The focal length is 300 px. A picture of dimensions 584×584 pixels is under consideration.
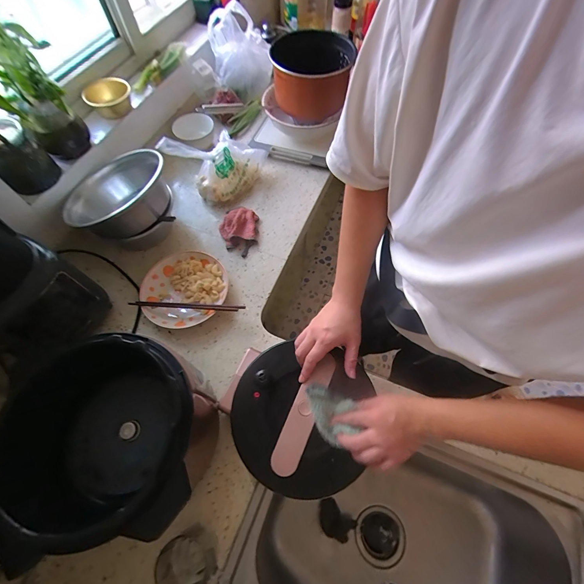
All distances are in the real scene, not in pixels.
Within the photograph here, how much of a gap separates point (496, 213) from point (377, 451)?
0.37m

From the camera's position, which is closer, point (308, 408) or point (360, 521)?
point (308, 408)

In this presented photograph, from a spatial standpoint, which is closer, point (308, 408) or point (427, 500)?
point (308, 408)

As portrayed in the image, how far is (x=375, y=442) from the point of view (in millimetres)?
455

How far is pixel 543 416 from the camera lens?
350 millimetres

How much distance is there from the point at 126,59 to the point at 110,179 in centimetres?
34.9

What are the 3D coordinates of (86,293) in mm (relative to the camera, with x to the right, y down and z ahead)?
(-413, 3, 602)

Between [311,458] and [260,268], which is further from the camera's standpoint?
[260,268]

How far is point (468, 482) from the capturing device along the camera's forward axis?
0.66 m

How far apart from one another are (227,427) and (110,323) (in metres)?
0.36

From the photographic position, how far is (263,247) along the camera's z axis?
77.1 centimetres

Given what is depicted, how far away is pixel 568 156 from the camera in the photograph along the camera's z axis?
194 millimetres

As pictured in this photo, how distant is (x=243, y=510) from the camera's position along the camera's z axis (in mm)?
525

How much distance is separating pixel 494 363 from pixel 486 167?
0.24 meters

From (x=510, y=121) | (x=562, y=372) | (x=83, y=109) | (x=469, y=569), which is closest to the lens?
(x=510, y=121)

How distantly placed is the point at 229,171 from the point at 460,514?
975mm

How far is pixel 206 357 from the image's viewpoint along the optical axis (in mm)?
648

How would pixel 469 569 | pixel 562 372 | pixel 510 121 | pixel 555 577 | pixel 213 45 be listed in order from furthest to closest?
pixel 213 45 > pixel 469 569 > pixel 555 577 > pixel 562 372 > pixel 510 121

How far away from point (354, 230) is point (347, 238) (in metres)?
0.02

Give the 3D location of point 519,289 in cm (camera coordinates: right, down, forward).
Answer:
(20.5, -0.2, 27.1)

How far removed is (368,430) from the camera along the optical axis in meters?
0.47

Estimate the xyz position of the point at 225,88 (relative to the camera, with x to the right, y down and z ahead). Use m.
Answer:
(-0.214, -0.650, 0.957)

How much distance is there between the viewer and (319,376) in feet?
1.76
